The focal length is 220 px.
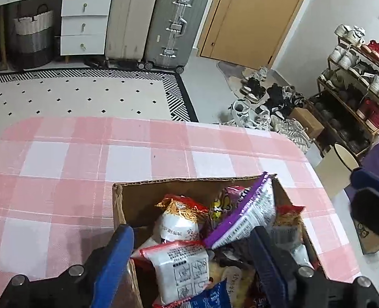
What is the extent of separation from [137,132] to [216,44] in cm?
233.2

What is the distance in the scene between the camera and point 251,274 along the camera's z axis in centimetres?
24.5

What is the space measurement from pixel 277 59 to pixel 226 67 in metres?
0.841

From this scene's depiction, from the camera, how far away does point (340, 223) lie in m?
0.437

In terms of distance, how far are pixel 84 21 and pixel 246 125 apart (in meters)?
1.583

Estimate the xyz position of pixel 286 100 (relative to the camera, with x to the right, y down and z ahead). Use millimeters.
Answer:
(999, -579, 2035)

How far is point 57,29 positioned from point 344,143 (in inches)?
109.94

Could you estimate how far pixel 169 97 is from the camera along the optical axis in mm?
1639

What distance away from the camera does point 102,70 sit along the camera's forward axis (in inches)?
67.48

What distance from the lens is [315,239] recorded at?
1.249 feet

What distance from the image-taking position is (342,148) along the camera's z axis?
49.74 inches

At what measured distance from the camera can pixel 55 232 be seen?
26.1 cm

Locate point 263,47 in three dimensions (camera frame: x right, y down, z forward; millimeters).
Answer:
(945, -1406, 2455)

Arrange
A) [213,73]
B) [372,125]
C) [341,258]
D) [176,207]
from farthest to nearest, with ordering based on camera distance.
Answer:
[213,73], [372,125], [341,258], [176,207]

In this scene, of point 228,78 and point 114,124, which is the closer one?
point 114,124

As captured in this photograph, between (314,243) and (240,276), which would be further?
(314,243)

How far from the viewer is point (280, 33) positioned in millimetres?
2317

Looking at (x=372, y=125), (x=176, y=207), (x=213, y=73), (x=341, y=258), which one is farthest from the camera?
(x=213, y=73)

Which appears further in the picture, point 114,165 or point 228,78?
point 228,78

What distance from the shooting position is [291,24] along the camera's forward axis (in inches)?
87.05

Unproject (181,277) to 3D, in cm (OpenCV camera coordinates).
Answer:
(-0.8, 12.3, 19.1)

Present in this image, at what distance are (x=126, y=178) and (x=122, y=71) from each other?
168.2cm

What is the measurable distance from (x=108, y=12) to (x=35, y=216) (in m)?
1.779
